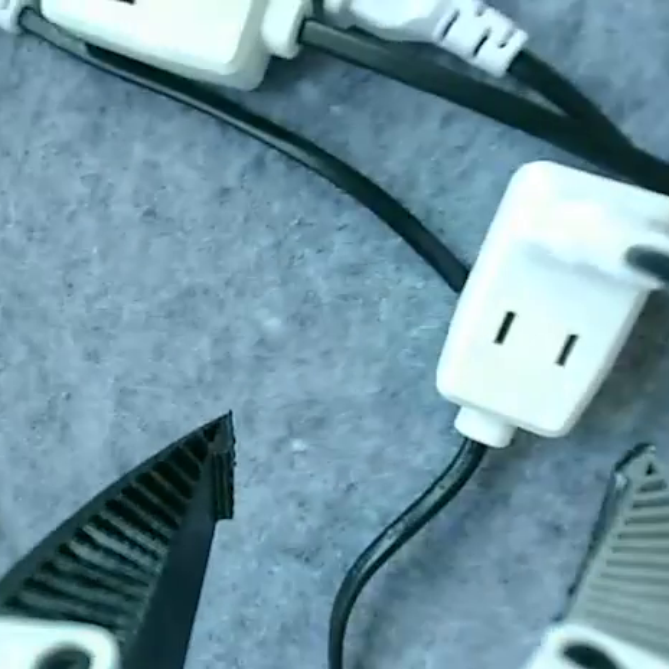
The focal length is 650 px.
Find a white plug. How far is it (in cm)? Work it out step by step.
Location: (550, 303)
Edge pixels: (498, 445), (614, 181)
Apparent size = sqrt((614 - 498)**2 + (445 - 181)**2) = 288 px
Actual size ~ 5.3 cm
Depth = focal length * actual size / apparent size = 650 * 5.3 / 288 = 12.0 cm
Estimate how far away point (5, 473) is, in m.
0.189
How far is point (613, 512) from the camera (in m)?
0.098
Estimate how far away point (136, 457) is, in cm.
17.5
